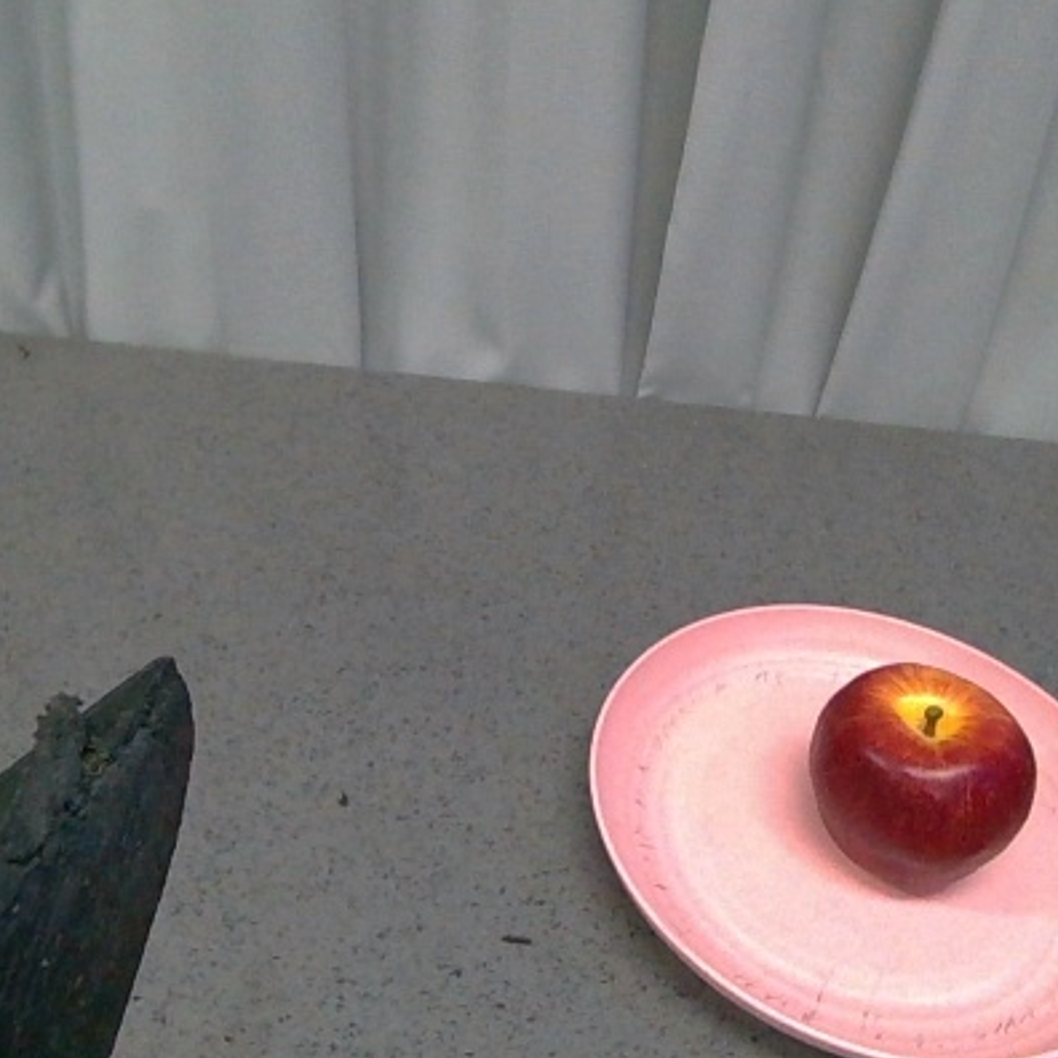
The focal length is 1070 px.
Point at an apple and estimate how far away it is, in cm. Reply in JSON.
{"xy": [923, 770], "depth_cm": 38.2}
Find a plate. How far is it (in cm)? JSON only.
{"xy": [1005, 971], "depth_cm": 38.9}
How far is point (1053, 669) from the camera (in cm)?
54.3
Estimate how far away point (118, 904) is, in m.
0.085
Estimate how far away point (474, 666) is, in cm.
51.7
